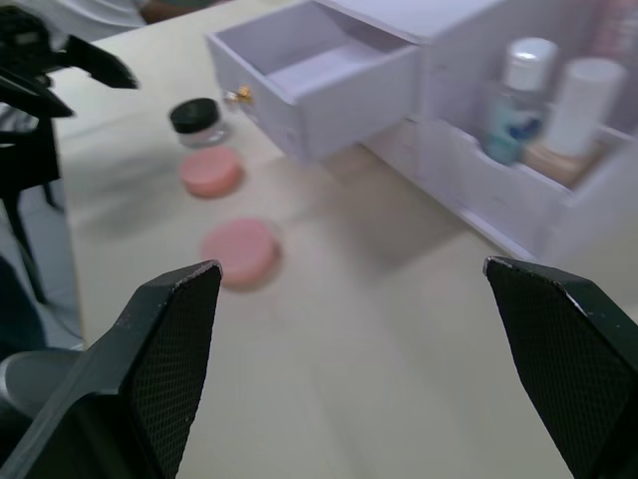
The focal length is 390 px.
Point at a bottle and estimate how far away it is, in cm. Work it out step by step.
Position in the image: (516, 114)
Edges: (494, 95), (544, 105)
Size in the image = √((544 − 494)² + (105 − 95)²) = 51 px
True size ≈ 2.9 cm
Distance from the camera = focal length × true size / size in the image = 390 × 2.9 / 51 = 22.2 cm
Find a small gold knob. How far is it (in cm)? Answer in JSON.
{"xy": [242, 97], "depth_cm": 27.1}
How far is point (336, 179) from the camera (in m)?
0.338
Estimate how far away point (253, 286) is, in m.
0.269
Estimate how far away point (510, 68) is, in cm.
22.2
